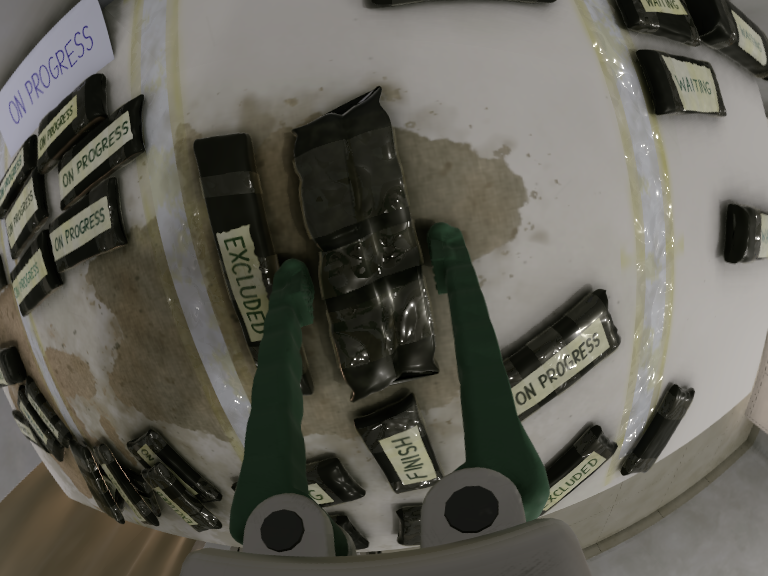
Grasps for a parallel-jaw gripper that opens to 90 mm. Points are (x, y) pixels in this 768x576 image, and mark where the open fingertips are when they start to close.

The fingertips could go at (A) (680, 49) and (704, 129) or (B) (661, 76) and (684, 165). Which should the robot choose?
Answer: A

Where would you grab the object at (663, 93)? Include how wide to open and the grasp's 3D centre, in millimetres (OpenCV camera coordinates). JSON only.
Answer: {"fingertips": [[667, 47], [694, 128]], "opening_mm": 73, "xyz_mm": [245, -165, 136]}

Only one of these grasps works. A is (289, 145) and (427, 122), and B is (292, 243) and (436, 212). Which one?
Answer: B

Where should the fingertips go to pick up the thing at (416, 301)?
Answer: [[305, 259], [434, 232]]

